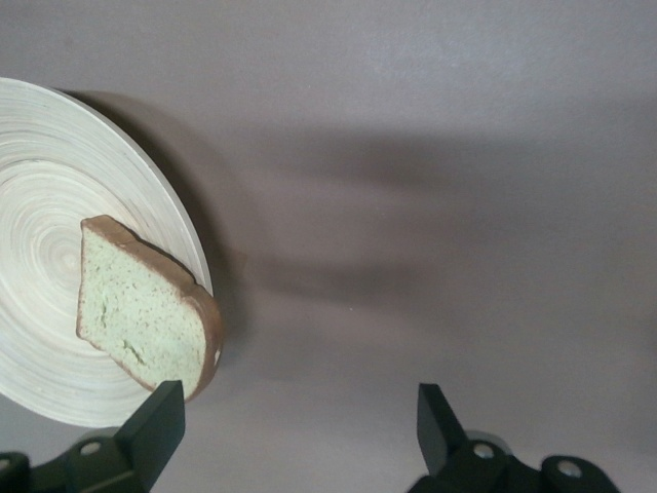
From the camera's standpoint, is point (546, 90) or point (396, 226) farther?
point (396, 226)

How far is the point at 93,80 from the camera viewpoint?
0.984ft

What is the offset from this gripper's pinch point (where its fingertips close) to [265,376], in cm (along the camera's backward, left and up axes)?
(-19.5, 4.9, -5.6)

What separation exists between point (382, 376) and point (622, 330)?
0.180 m

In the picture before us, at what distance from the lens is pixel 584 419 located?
31.1cm

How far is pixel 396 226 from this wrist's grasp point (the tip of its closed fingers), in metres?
0.157

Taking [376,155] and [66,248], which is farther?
[66,248]

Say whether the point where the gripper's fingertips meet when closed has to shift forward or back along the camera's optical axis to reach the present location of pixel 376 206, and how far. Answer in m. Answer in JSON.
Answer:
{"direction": "forward", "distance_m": 0.123}

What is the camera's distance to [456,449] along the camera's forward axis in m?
0.111

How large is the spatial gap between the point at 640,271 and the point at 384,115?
0.202 meters

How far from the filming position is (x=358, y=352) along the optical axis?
0.330m

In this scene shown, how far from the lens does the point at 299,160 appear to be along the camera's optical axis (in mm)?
287

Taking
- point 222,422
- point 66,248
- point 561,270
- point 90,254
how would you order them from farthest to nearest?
point 222,422
point 66,248
point 90,254
point 561,270

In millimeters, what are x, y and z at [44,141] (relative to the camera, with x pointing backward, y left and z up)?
(-298, 217, 81)

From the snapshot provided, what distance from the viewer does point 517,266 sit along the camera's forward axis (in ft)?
0.922

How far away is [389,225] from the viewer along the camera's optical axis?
0.950ft

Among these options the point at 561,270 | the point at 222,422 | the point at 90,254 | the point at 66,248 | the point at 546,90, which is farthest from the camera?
the point at 222,422

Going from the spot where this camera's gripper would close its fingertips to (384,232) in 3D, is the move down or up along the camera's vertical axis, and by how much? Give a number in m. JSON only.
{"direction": "up", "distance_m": 0.071}

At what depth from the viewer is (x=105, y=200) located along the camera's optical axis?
0.315 metres

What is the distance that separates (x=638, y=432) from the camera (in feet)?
1.001

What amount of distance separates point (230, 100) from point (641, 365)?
0.354 m

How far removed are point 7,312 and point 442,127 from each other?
422 millimetres

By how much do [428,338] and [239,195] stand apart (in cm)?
18.5

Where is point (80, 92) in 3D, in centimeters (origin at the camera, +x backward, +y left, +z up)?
(-30.6, 19.5, 12.1)

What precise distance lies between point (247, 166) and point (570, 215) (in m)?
0.227

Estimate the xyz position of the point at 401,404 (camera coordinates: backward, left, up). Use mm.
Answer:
(-339, -61, -134)

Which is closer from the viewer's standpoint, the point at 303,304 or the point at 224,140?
the point at 224,140
